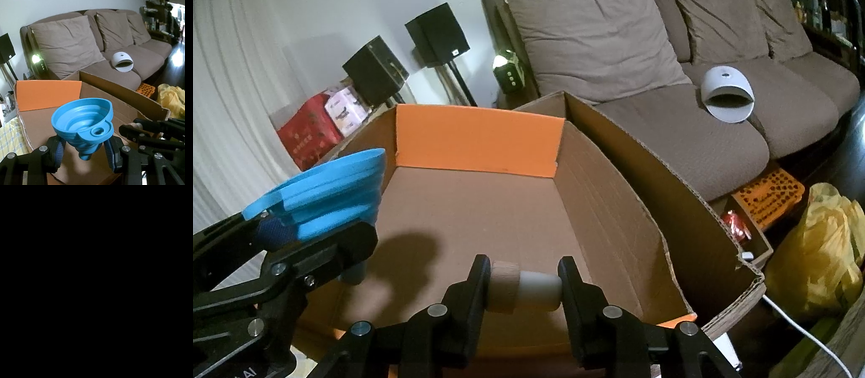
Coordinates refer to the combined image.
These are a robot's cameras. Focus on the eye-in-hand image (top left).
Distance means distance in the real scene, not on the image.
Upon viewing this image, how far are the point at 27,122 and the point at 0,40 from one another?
758 mm

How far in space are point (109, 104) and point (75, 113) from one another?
1.57 inches

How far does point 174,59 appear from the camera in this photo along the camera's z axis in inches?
75.79

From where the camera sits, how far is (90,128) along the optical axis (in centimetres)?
8.3

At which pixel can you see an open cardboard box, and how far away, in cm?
[49, 94], 32.3 cm

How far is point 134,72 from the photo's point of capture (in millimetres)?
852

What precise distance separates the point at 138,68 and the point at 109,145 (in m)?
0.89

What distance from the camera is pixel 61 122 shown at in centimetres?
10.7

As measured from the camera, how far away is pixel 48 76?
23.10 inches

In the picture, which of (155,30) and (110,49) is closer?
(110,49)

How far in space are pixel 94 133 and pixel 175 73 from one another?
210.4 cm

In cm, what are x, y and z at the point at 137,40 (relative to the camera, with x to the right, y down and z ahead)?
(63.0, -73.0, 133.0)

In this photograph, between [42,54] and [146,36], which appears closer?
[42,54]

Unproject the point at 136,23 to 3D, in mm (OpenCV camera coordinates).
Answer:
(673, -1030, 1304)

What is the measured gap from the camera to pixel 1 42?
0.55 metres

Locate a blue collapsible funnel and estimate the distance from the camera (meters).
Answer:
(83,123), 0.122 meters

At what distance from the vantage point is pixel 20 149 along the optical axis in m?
0.24

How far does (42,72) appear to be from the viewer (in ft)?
1.95

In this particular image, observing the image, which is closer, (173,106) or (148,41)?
(173,106)
